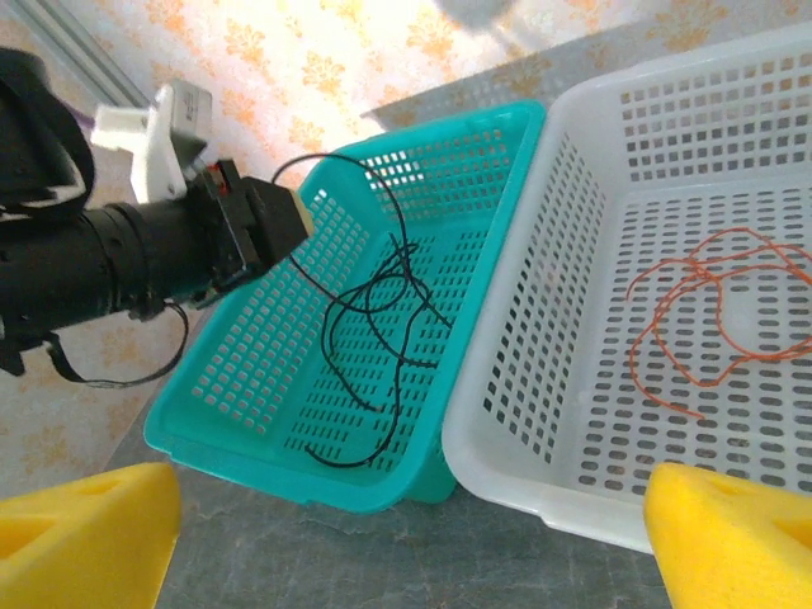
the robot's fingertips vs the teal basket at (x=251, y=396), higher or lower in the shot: lower
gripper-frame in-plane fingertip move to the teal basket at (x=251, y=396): left 14cm and down 20cm
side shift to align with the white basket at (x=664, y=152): right 21cm
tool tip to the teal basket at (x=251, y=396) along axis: 29cm
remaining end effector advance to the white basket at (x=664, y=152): 35cm
